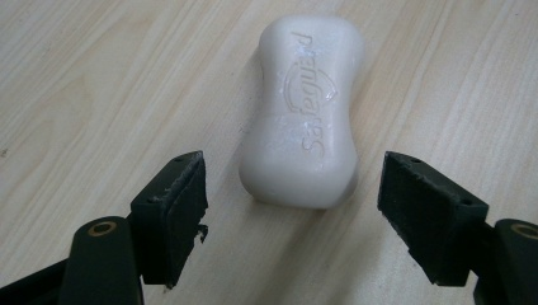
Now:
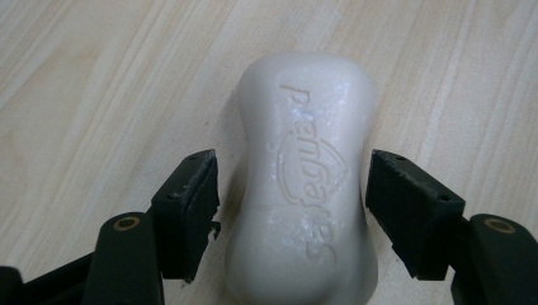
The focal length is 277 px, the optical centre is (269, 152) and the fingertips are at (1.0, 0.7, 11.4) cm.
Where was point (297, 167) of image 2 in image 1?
[299, 87]
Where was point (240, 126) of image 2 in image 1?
[258, 74]
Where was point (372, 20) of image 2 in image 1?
[370, 1]
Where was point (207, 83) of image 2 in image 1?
[235, 44]
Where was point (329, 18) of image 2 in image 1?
out of view
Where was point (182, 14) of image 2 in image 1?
out of view
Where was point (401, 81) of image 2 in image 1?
[392, 48]
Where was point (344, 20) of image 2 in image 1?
[347, 1]
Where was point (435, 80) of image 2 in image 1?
[420, 48]
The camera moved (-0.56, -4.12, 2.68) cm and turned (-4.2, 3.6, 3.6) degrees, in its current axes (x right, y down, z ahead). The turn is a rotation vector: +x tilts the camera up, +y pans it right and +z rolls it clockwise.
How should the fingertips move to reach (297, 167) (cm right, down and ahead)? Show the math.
Same point in image 1: (299, 87)
Lens distortion: small
Corrected for the turn = (299, 87) rotated by (4.2, -3.6, -3.6) degrees = (277, 64)
Shift in y = 64 - 167 = -103 px
Pixels from centre = 64 - 152 = -88 px
Depth = (focal length * move down - pixels from centre * move ahead) / shift = (277 * (-4.12) - (-88) * 2.68) / (-103) = (-1141.24 - (-235.84)) / (-103) = -905.4 / (-103) = 8.8 cm
Right of the camera = (x - centre x) * depth / focal length = (297 - 269) * 8.8 / 277 = 0.9 cm
Down from the camera = (y - centre y) * depth / focal length = (167 - 152) * 8.8 / 277 = 0.5 cm
From the fingertips = (right, down, depth) - fingertips = (0.9, 0.5, 8.8) - (1.0, 0.7, 11.4) = (-0.1, -0.2, -2.6) cm
Between the fingers? maybe
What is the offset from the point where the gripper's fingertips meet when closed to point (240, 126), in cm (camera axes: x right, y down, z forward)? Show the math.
Same point in image 1: (258, 74)
Lens distortion: small
Corrected for the turn = (258, 74) rotated by (4.2, -3.6, -3.6) degrees = (234, 53)
Shift in y = 53 - 126 = -73 px
Pixels from centre = 53 - 152 = -99 px
Depth = (focal length * move down - pixels from centre * move ahead) / shift = (277 * (-4.12) - (-99) * 2.68) / (-73) = (-1141.24 - (-265.32)) / (-73) = -875.92 / (-73) = 12.0 cm
Right of the camera = (x - centre x) * depth / focal length = (240 - 269) * 12.0 / 277 = -1.3 cm
Down from the camera = (y - centre y) * depth / focal length = (126 - 152) * 12.0 / 277 = -1.1 cm
From the fingertips = (right, down, depth) - fingertips = (-1.3, -1.1, 12.0) - (1.0, 0.7, 11.4) = (-2.3, -1.8, 0.6) cm
Between the fingers? maybe
